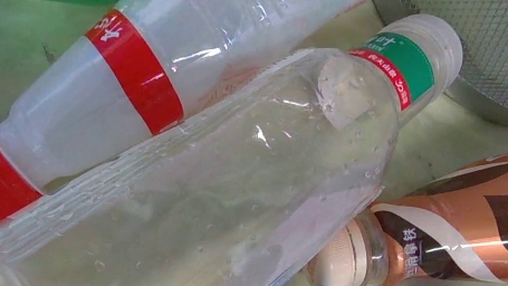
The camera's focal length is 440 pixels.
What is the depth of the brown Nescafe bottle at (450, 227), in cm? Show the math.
Real size ≈ 4.5 cm
Opposite edges: (443, 178), (459, 280)
Apparent size = √((459 − 443)² + (280 − 178)²) = 103 px
Distance = focal length × real size / apparent size = 440 × 4.5 / 103 = 19.2 cm
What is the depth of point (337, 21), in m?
0.22
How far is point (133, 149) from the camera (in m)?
0.12
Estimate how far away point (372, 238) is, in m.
0.17
